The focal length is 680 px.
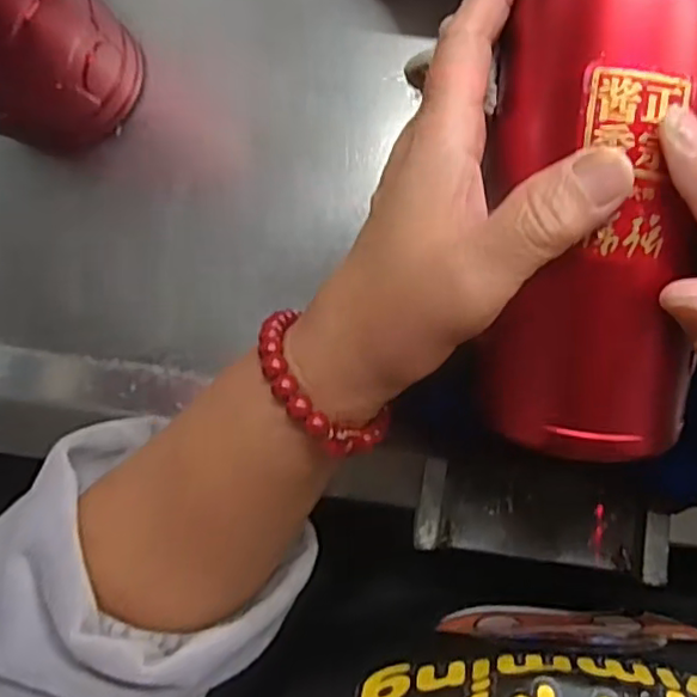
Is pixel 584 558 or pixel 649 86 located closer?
pixel 649 86

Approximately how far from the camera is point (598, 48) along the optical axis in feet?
0.647

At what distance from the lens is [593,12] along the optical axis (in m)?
0.195

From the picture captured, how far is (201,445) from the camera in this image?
0.809 ft

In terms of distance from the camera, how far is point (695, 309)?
0.584ft

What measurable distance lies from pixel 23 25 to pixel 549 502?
289 millimetres

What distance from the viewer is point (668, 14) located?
7.45 inches

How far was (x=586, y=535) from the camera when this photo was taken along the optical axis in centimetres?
30.2

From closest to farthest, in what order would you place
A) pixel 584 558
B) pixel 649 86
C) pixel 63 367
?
pixel 649 86 < pixel 584 558 < pixel 63 367

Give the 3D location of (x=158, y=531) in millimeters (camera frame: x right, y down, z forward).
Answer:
(-55, 52, 255)

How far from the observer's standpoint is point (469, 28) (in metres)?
0.201

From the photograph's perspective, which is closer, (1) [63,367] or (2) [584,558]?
(2) [584,558]

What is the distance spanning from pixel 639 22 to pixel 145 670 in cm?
25.6

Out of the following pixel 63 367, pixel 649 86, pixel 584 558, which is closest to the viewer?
pixel 649 86

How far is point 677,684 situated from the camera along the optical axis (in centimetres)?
24.0

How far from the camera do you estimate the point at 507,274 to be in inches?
7.32

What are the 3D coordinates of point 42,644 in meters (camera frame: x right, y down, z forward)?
(-0.085, 0.082, 0.258)

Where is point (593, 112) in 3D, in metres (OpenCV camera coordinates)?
(0.073, -0.071, 0.185)

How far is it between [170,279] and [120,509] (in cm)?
12.6

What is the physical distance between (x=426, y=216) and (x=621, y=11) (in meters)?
0.096

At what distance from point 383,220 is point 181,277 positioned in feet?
0.567

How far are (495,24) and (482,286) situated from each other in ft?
0.305
